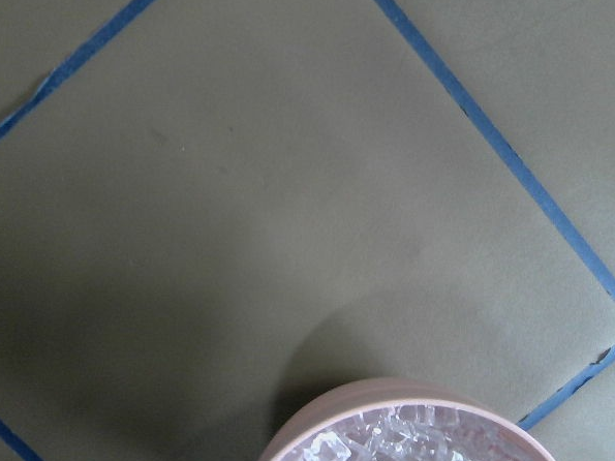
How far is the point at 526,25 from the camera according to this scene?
0.319 meters

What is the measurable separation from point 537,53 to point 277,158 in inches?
7.47

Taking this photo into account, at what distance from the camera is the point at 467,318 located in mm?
348

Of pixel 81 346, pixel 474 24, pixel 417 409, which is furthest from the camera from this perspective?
pixel 81 346

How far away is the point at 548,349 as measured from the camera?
0.354 m

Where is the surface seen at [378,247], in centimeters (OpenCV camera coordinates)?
(5.0, 1.2, 33.8)

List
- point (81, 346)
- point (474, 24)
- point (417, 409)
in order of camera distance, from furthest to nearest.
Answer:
point (81, 346) > point (474, 24) > point (417, 409)

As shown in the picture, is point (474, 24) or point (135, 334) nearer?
point (474, 24)

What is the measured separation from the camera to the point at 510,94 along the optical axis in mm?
325

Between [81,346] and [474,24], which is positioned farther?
[81,346]

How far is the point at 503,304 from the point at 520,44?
0.180 metres

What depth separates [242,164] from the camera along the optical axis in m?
0.325

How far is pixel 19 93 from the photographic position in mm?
311

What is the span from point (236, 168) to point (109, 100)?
0.310ft

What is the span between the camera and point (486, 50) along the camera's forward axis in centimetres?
32.0

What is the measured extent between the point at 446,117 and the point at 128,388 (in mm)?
295

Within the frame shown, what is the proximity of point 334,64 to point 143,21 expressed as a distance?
0.419 feet

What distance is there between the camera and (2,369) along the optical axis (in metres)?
0.338

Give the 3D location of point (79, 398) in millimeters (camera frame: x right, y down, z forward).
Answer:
(-165, 121, 345)

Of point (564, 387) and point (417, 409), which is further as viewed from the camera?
point (564, 387)

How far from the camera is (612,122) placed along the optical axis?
0.331m

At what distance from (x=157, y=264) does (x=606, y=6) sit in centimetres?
35.2

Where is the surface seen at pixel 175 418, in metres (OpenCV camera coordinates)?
(-0.097, 0.138, 0.351)
